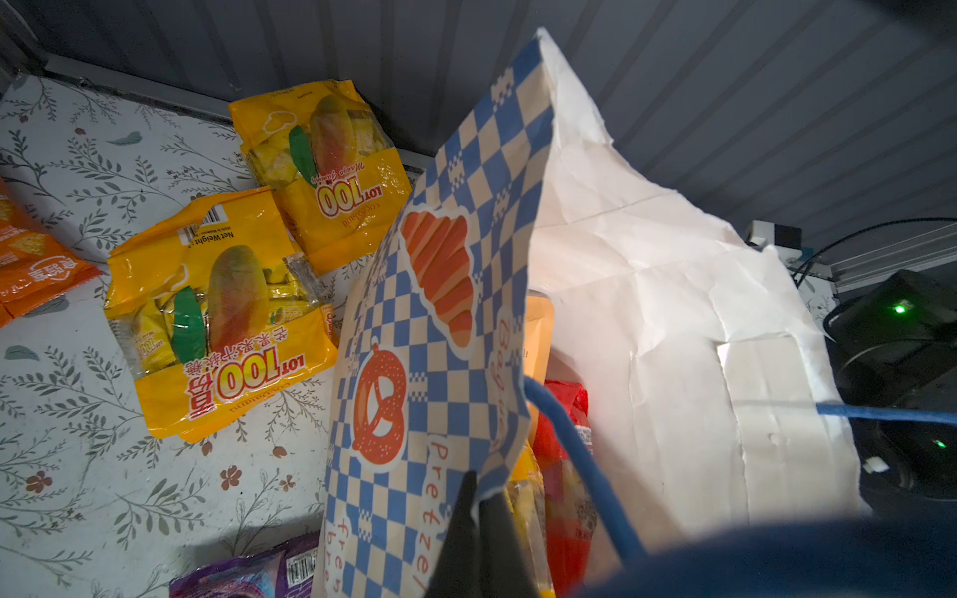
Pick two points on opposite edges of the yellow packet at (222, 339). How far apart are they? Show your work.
True size ≈ 16.2 cm
Edge pixels: (170, 219), (251, 407)
Size in pixels = sqrt((251 - 170)^2 + (407 - 219)^2) = 205 px
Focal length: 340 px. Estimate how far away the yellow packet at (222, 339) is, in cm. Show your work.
Distance = focal length * true size / size in pixels = 340 * 16.2 / 205 = 26.9 cm
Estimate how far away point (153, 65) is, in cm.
37.2
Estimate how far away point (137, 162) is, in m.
0.34
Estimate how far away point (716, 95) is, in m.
0.34
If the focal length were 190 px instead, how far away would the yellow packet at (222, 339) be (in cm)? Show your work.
Distance = focal length * true size / size in pixels = 190 * 16.2 / 205 = 15.0 cm
